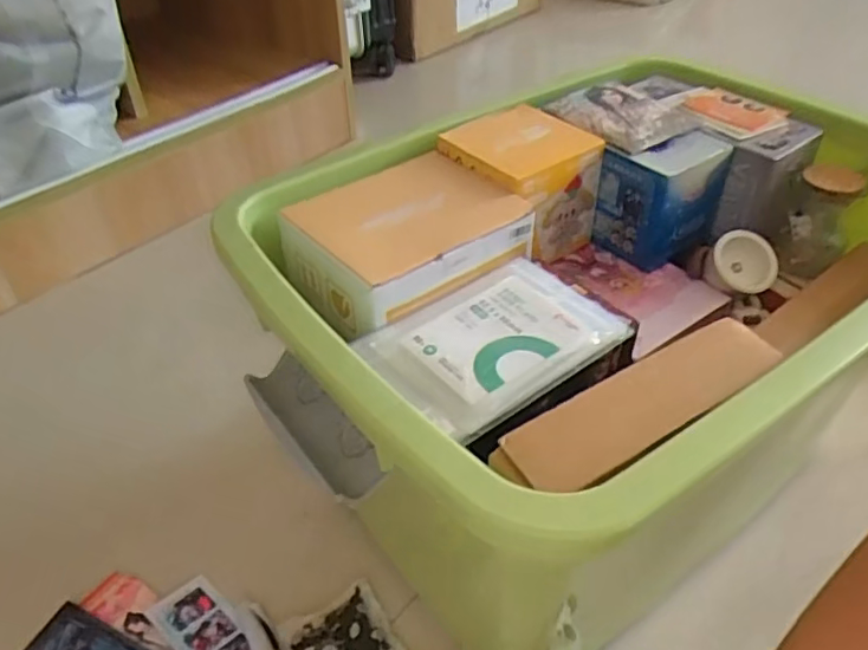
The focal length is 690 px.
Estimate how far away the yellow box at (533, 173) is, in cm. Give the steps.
Edges: (473, 119), (585, 244)
Real size ~ 13.0 cm
Apparent size = sqrt((585 - 473)**2 + (244 - 119)**2) = 168 px
Depth = focal length * real size / apparent size = 690 * 13.0 / 168 = 53.4 cm
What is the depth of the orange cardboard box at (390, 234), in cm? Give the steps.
Edges: (294, 288), (521, 197)
Real size ~ 16.4 cm
Apparent size = sqrt((521 - 294)**2 + (288 - 197)**2) = 245 px
Depth = focal length * real size / apparent size = 690 * 16.4 / 245 = 46.2 cm
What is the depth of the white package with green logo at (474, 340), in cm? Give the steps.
Edges: (352, 347), (631, 329)
Real size ~ 16.4 cm
Apparent size = sqrt((631 - 352)**2 + (347 - 329)**2) = 280 px
Depth = focal length * real size / apparent size = 690 * 16.4 / 280 = 40.4 cm
